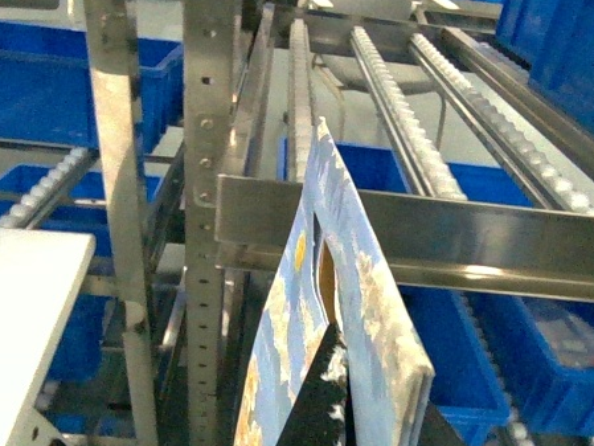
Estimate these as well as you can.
I wonder if the point at <581, 13> is further away from the camera than the point at <341, 342>.

Yes

Please identify which of the point at <446, 37> and the point at <531, 336> is nearest the camera. Use a full sentence.

Comparing the point at <446, 37> and the point at <531, 336>, the smaller distance from the camera belongs to the point at <531, 336>.

With the point at <453, 437> as zero, what's the depth of the point at <226, 60>? Use centimetres. Use a full sentence.

The point at <226, 60> is farther from the camera than the point at <453, 437> by 47.0cm.

Can you tell how far the point at <314, 322> is from the camera? Use centimetres. Use a full sentence.

From the viewpoint of this photo, the point at <314, 322> is 12.7cm away.

Measure the straight-line distance from the point at <446, 37> to the point at <226, 60>. Use centimetres. Use a full sentence.

The point at <226, 60> lies at a distance from the point at <446, 37> of about 87.1cm.

